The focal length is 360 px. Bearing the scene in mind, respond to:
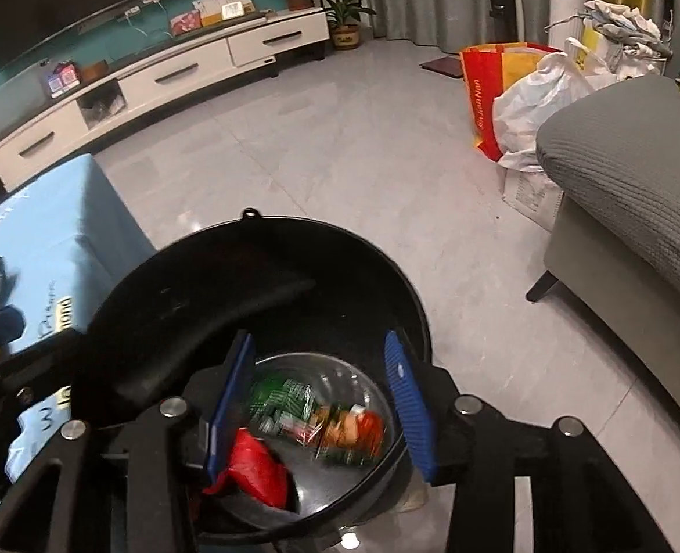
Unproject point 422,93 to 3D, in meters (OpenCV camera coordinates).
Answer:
(0.367, -0.786, 1.379)

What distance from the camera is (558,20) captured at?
932 millimetres

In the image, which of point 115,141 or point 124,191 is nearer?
point 124,191

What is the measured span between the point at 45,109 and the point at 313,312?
5.964 ft

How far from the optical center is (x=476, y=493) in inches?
2.10

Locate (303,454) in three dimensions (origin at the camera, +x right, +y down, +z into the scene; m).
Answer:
(-0.031, 0.160, 0.293)

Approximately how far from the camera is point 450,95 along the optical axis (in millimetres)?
1349

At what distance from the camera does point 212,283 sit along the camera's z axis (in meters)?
0.279

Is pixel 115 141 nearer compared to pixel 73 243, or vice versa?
pixel 73 243

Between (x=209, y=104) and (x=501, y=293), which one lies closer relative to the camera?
(x=501, y=293)

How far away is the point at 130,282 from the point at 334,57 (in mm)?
2124

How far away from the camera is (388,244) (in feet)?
2.690

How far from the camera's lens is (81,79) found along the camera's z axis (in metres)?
1.228

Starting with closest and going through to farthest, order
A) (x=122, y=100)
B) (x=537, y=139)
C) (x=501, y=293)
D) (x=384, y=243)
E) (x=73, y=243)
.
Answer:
(x=73, y=243)
(x=537, y=139)
(x=501, y=293)
(x=384, y=243)
(x=122, y=100)

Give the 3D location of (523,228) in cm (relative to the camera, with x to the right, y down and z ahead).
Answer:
(45.4, -11.0, 79.6)

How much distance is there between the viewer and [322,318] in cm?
32.8

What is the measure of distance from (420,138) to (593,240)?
0.803 m

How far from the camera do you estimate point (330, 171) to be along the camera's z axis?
1048 millimetres

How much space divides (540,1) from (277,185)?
4.846 feet

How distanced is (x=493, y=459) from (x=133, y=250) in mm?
529

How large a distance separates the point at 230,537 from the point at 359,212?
2.757ft

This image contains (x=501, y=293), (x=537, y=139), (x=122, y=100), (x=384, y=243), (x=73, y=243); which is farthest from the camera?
(x=122, y=100)

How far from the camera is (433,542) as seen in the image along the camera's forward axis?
0.420 metres
